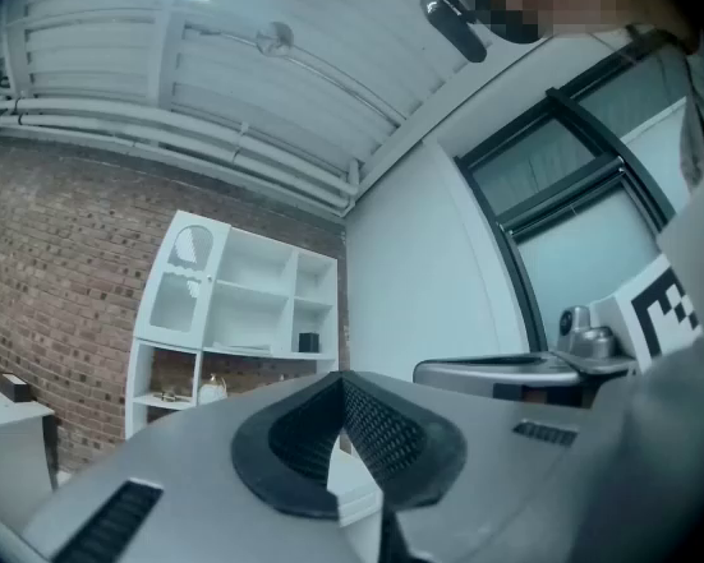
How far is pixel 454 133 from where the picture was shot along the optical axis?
1179 mm

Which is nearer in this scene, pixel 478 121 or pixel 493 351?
pixel 493 351

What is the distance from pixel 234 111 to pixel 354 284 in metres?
1.735

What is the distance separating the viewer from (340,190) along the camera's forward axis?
5.260 ft

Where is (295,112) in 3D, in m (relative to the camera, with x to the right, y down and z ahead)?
(-0.415, -1.310, 1.164)

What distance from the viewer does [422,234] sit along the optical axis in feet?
3.845

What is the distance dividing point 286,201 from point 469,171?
1.594 metres

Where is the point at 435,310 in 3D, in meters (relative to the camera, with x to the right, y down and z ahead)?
(0.450, 0.160, 1.008)

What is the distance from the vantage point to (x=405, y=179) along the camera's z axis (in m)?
1.380

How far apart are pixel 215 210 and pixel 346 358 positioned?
1.493 m

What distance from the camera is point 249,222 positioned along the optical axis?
4.304 feet

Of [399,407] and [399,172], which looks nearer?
[399,407]

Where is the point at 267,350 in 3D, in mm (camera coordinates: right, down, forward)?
(-385, 322, 817)

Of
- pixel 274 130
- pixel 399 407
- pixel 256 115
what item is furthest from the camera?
pixel 274 130

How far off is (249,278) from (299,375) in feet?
2.311

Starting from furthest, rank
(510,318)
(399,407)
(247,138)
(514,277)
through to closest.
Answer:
1. (247,138)
2. (514,277)
3. (510,318)
4. (399,407)

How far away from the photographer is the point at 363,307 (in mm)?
1479

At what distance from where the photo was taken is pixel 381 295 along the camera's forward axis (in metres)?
1.352

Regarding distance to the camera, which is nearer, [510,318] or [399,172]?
[510,318]

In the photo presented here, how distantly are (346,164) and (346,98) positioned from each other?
59.5 centimetres

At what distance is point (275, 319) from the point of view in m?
1.133

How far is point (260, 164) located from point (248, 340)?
1211 millimetres

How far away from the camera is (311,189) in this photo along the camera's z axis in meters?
1.417
